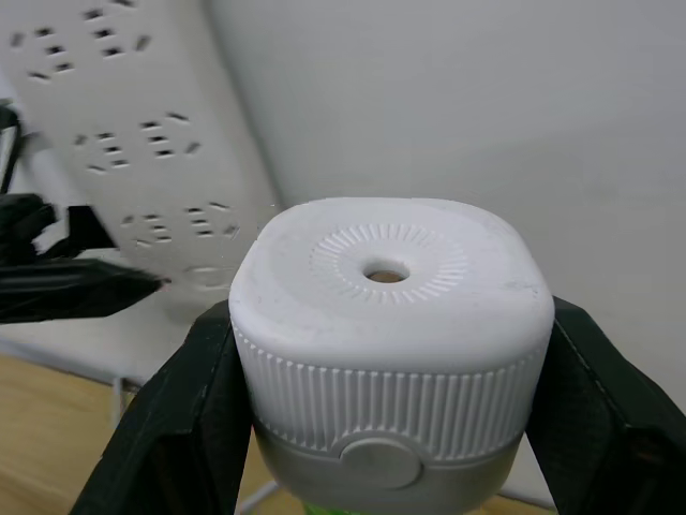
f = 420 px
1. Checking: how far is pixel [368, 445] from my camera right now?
0.066 m
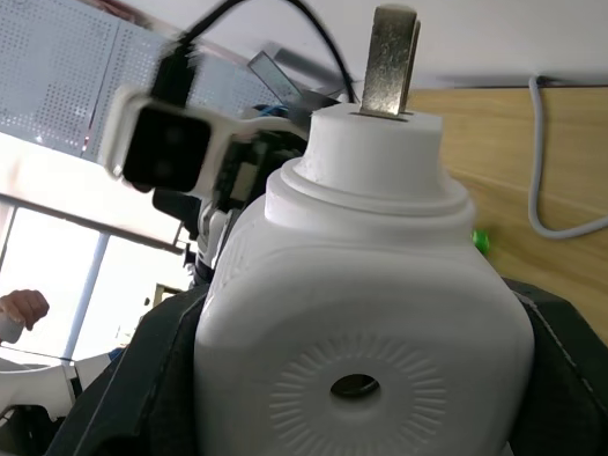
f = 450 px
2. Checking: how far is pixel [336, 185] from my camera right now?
0.074 m
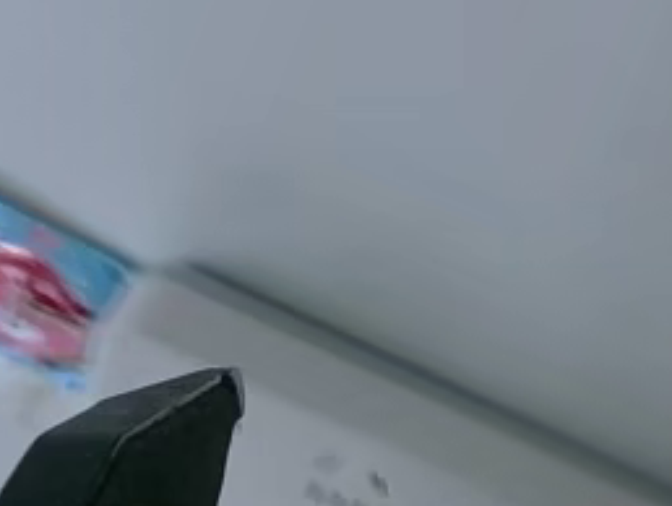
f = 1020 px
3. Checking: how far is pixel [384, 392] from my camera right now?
0.271 m
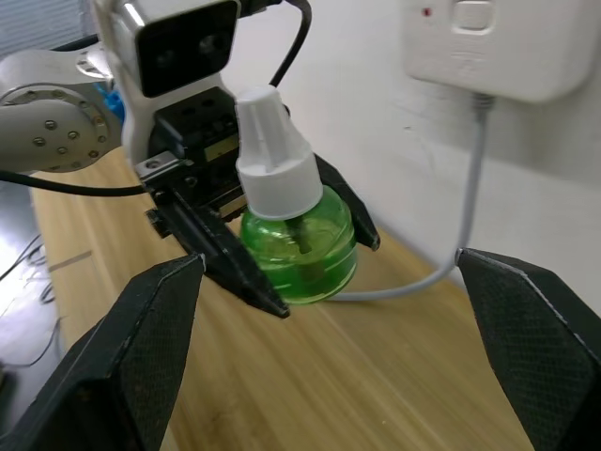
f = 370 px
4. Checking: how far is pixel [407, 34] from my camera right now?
0.202 m
